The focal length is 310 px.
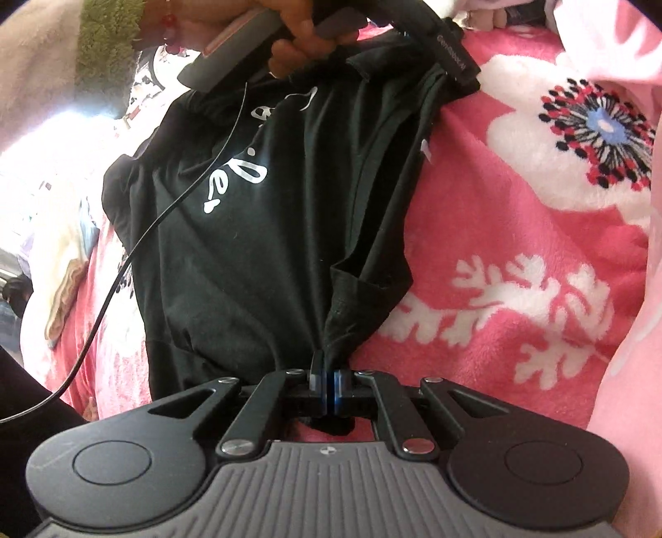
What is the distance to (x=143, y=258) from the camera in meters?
0.27

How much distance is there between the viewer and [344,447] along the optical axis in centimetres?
5.8

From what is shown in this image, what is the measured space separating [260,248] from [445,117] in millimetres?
158

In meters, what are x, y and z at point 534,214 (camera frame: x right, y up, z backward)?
(0.111, 0.039, -0.138)

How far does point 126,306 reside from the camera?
0.970ft

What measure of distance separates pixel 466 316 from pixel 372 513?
4.69 inches

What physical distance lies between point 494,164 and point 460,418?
6.17 inches

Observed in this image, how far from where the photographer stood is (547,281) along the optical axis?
0.406 ft

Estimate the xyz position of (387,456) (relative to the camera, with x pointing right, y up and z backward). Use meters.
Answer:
(0.012, -0.035, -0.055)

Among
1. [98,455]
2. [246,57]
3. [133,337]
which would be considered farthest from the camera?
[133,337]

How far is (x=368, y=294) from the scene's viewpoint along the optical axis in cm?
14.9

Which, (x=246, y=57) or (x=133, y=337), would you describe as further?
(x=133, y=337)

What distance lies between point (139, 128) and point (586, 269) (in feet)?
2.43

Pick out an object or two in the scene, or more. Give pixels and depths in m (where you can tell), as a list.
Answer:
- thin black cable (164, 214)
- black T-shirt (269, 228): 0.194 m
- pink flowered blanket (496, 248): 0.146 m

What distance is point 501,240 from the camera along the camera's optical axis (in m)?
0.15

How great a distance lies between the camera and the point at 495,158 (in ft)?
0.52

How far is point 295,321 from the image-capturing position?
16.1cm

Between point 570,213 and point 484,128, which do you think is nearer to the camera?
point 570,213
